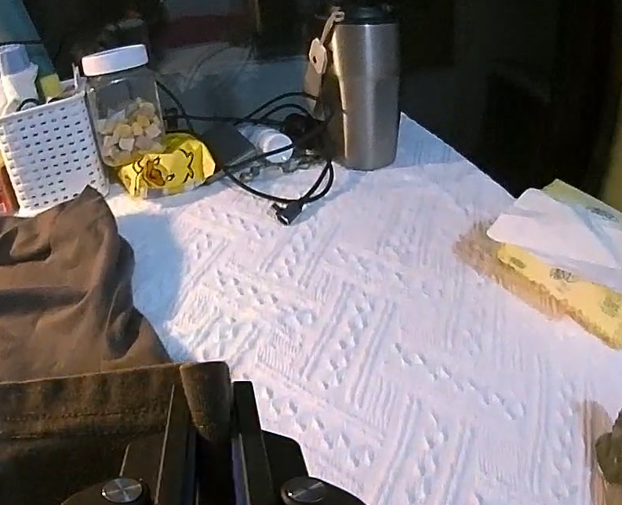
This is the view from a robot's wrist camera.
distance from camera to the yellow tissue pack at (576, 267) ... 28 cm
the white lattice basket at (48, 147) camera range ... 41 cm
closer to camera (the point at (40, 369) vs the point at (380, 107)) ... the point at (40, 369)
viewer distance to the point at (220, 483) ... 10 cm
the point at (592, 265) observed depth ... 28 cm
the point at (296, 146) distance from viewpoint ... 50 cm
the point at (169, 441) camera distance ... 9 cm
